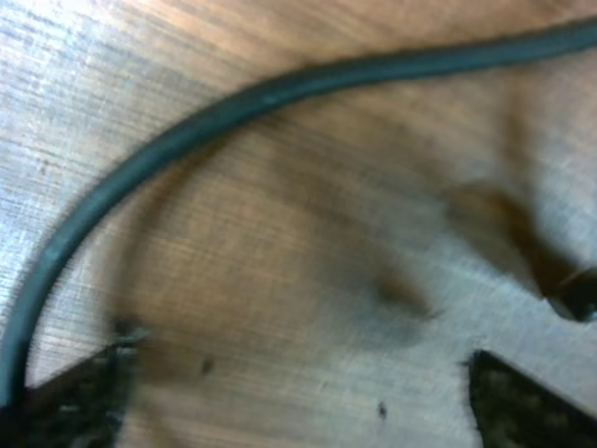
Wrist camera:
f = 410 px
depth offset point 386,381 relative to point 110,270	2.1 centimeters
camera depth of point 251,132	8.3 centimeters
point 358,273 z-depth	9.8 centimeters
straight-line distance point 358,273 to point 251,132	4.2 centimeters
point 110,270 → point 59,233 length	1.3 centimeters
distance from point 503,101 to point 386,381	7.7 centimeters
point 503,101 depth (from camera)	8.8 centimeters
